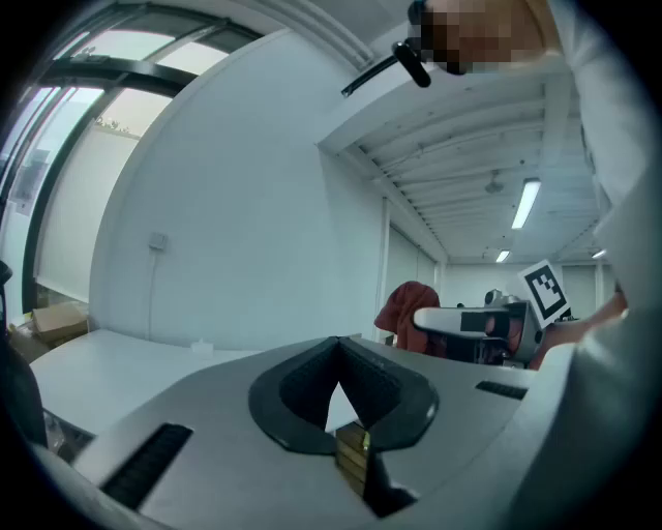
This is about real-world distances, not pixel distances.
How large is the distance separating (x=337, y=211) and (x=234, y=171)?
2.752 feet

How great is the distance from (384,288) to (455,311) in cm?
171.1

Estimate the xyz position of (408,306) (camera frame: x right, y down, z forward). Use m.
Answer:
(0.092, 0.053, 0.177)

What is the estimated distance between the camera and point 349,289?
4.540 feet

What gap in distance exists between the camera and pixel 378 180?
158.6cm

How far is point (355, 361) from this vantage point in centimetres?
9.4

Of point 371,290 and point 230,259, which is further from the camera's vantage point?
point 371,290

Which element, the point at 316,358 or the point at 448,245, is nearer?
the point at 316,358

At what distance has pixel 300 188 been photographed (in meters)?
1.066

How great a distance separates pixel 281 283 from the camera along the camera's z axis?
96.4 centimetres

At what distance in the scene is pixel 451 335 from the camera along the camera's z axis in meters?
0.132

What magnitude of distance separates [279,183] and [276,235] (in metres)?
0.362

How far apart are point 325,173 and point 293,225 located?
57.3 cm

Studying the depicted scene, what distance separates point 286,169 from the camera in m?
0.985

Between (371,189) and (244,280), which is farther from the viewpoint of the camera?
(371,189)

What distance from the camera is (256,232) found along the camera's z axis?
34.11 inches

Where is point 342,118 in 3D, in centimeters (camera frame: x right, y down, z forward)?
(8.1, -115.4, 97.2)

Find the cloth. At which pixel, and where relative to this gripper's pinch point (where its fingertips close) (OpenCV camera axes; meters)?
(405, 305), offset (0.082, -0.002, 0.068)
